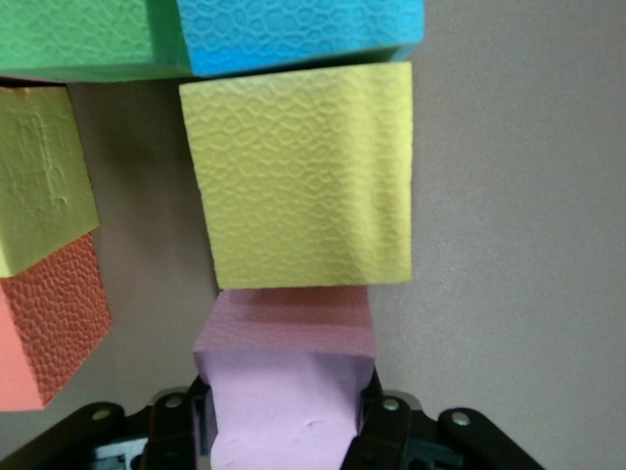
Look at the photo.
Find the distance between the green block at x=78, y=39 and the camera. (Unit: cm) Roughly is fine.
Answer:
Around 10 cm.
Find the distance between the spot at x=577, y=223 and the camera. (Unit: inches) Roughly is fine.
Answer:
Around 6 in.
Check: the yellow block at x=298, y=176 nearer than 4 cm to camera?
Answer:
No.
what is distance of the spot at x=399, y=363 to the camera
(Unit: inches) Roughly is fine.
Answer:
Around 8 in.
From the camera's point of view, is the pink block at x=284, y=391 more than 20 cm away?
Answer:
No.
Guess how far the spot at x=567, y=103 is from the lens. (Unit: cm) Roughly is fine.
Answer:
Around 14 cm.
